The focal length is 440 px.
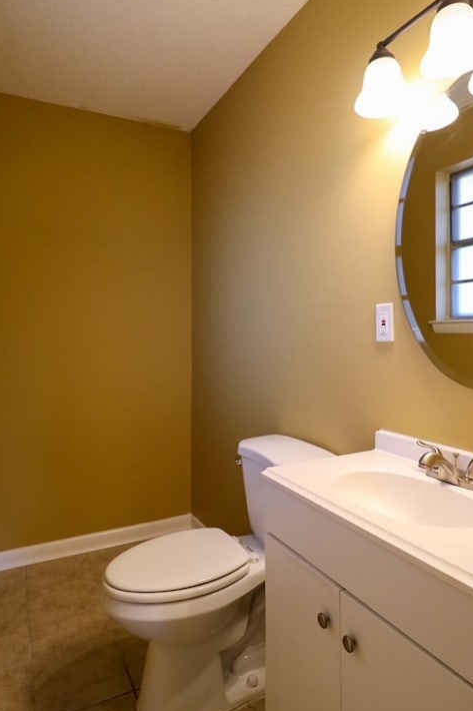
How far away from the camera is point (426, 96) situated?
1.20 meters

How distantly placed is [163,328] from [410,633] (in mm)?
2154

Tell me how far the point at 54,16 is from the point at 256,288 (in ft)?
4.43

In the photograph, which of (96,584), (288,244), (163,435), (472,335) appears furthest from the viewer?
(163,435)

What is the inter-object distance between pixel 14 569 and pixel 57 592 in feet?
1.19

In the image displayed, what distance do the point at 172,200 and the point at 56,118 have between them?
748 mm

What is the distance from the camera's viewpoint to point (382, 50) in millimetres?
1184

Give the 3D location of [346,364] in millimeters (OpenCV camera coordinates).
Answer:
(376, 26, 1520)

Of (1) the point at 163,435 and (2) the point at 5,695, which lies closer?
(2) the point at 5,695

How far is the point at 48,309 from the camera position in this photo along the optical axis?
94.1 inches

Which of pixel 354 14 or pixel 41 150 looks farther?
pixel 41 150

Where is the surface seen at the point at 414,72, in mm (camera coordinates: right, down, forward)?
(503, -802, 1226)

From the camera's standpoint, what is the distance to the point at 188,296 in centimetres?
275

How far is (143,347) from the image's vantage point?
8.67 feet

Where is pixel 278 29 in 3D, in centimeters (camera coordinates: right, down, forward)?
(17, -135, 178)

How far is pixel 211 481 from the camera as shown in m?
2.53

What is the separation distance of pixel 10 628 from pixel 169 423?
4.04 feet

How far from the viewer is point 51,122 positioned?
2.34m

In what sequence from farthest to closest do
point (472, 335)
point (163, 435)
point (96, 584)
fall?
point (163, 435) → point (96, 584) → point (472, 335)

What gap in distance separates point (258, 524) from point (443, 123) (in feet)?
4.64

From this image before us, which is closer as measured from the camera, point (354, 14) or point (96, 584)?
point (354, 14)

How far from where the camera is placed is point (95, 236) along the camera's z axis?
248 cm

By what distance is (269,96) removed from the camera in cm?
189
